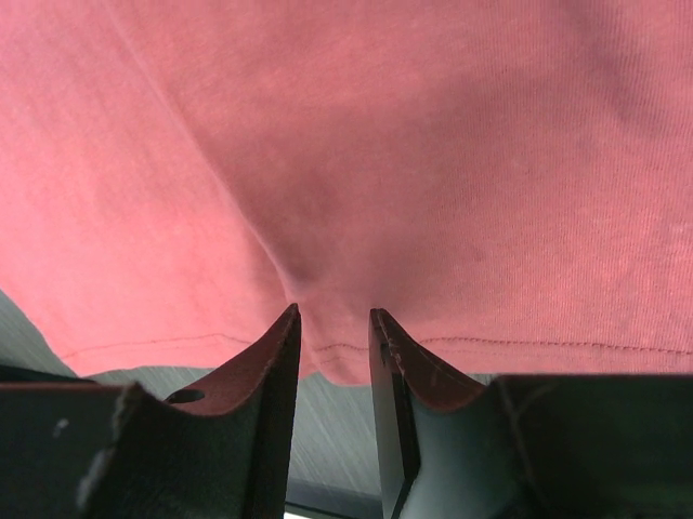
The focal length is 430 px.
depth check: the spot at (409, 181) vs the hem seen at (330, 362), which is farther
(A) the spot at (409, 181)
(B) the hem seen at (330, 362)
B

depth check: the spot at (273, 297) vs the spot at (93, 421), which is farther
(A) the spot at (273, 297)
(B) the spot at (93, 421)
A

depth check: the spot at (356, 412) vs the spot at (653, 470), which is farther
(A) the spot at (653, 470)
(B) the spot at (356, 412)
B

What distance separates the spot at (383, 100) from the camera?
(A) 11.3 centimetres
(B) 21.2 centimetres
A

